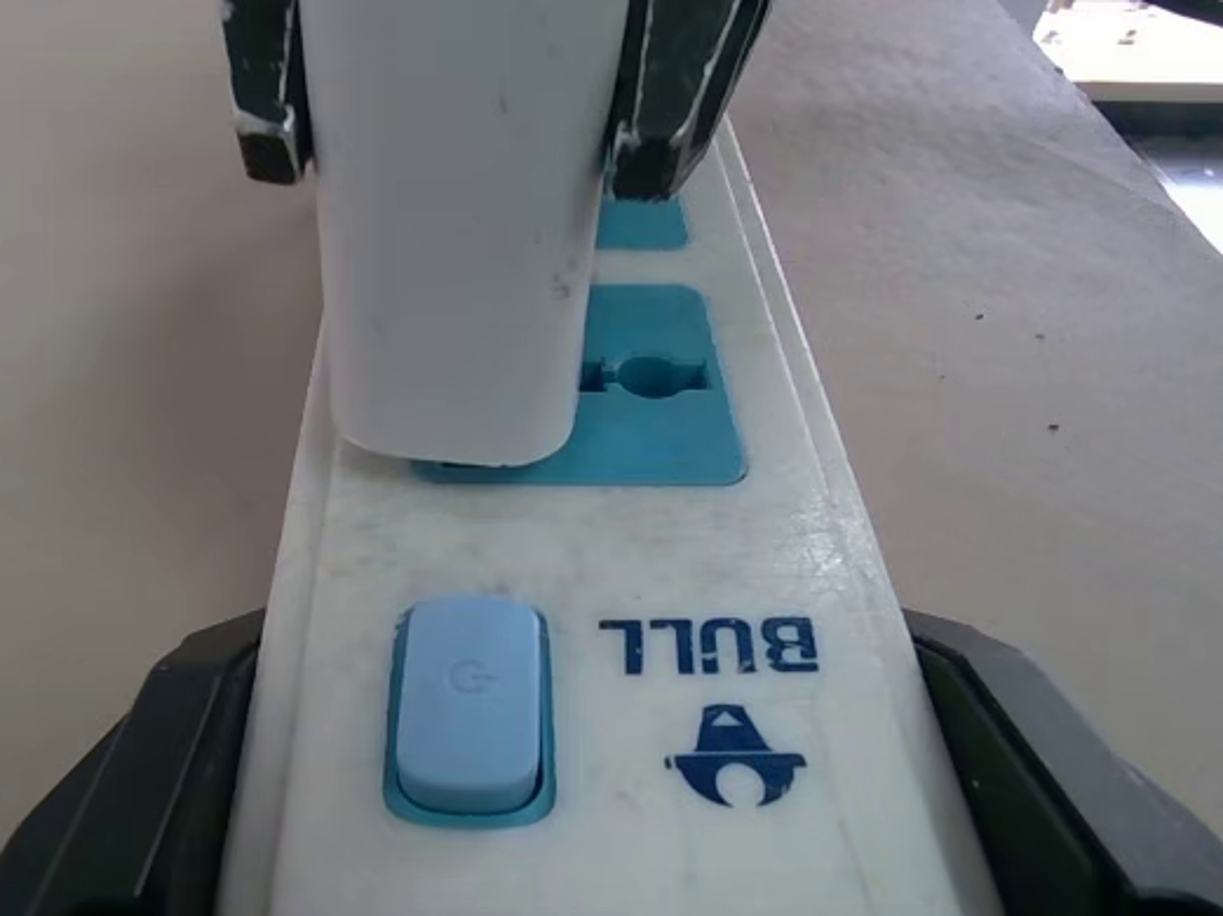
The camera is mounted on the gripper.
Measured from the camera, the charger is 7.5 centimeters away.
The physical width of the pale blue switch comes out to 1.1 centimeters.
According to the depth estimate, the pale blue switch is 7.4 centimeters from the camera.
